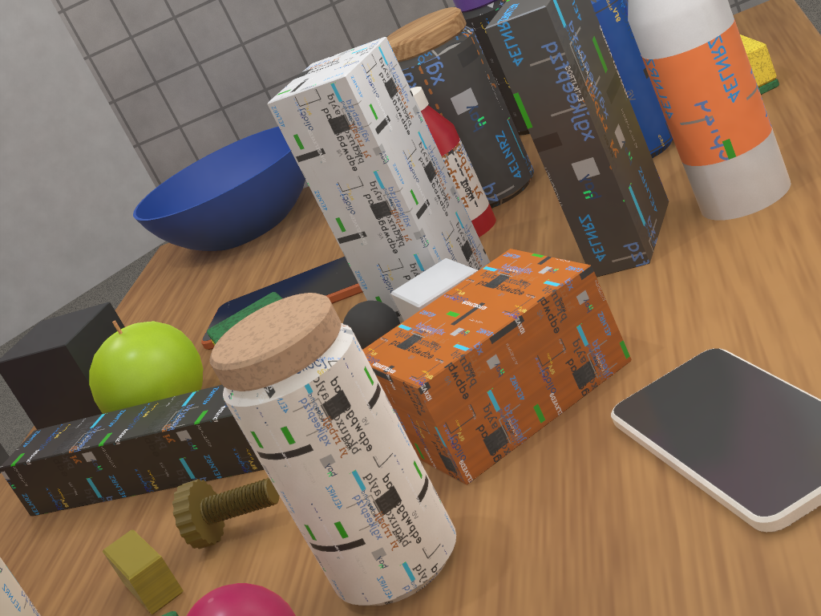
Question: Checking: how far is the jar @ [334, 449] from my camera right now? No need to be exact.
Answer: 558 mm.

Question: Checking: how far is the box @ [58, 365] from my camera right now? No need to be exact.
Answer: 941 mm.

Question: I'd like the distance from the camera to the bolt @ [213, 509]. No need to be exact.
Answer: 713 mm.

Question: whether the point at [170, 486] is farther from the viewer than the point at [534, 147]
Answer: No.

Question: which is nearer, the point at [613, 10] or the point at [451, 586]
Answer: The point at [451, 586].

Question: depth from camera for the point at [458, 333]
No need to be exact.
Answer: 673 mm.

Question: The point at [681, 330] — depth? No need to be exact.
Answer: 707 mm.

